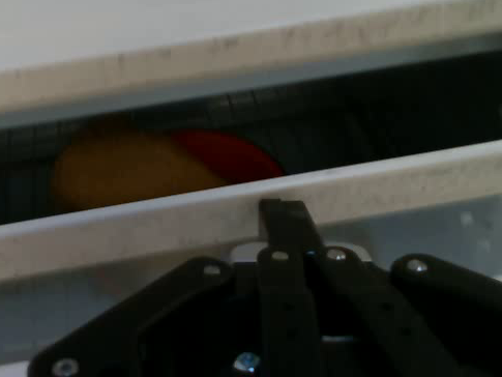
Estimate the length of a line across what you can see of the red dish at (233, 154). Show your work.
Actual size ~ 3.2 cm
Opposite edges: (214, 172), (239, 137)
Size in the image = sqrt((239 - 214)**2 + (172 - 137)**2) = 43 px
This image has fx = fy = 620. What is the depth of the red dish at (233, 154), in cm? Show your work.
Depth = focal length * actual size / size in the image = 620 * 3.2 / 43 = 46.1 cm
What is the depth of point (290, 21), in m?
0.228
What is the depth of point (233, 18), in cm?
23.2
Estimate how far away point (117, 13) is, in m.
0.241
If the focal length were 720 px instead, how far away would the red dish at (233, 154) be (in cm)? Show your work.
Depth = focal length * actual size / size in the image = 720 * 3.2 / 43 = 53.6 cm
